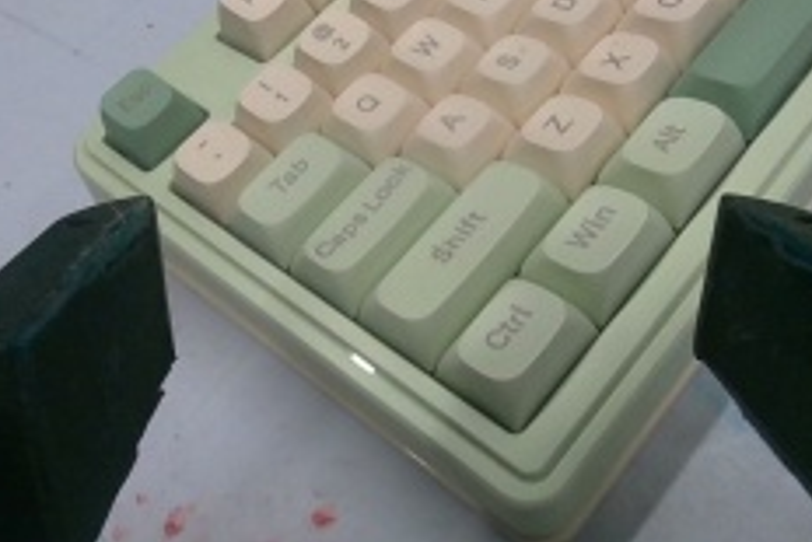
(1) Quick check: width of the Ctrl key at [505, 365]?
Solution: 2.2 cm, roughly.
